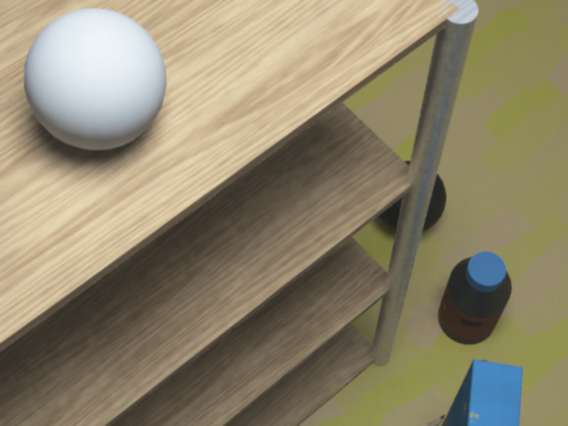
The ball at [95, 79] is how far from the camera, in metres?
0.384
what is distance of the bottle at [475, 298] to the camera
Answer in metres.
0.818
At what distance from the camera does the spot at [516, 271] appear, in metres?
0.922
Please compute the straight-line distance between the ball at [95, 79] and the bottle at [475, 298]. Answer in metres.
0.504
